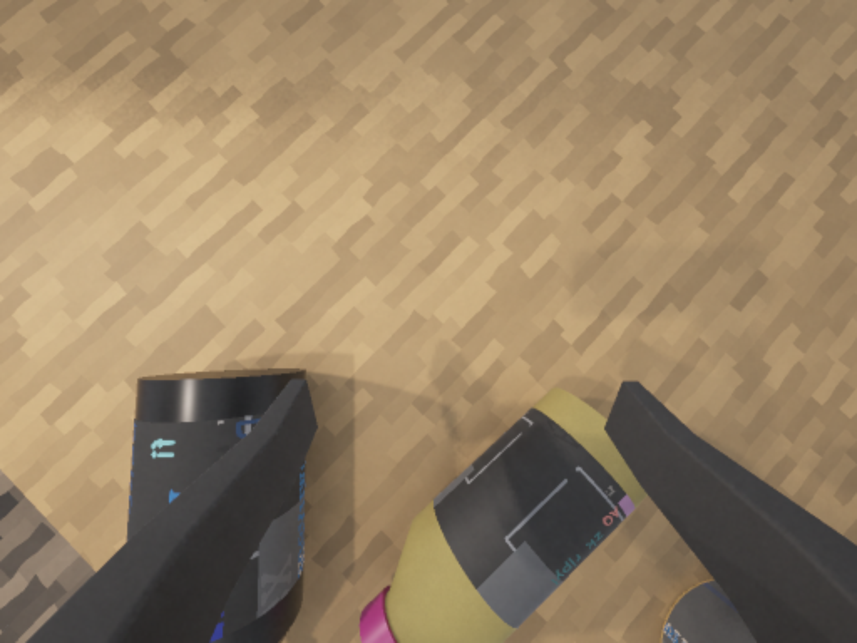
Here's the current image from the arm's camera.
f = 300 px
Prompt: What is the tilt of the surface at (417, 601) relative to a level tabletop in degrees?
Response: 44

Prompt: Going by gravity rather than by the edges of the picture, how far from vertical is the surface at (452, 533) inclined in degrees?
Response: 38

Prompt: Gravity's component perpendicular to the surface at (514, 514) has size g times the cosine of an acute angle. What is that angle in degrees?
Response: 30

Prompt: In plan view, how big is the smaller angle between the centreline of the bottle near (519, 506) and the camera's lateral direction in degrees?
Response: 41

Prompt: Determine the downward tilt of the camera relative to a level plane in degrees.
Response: 84

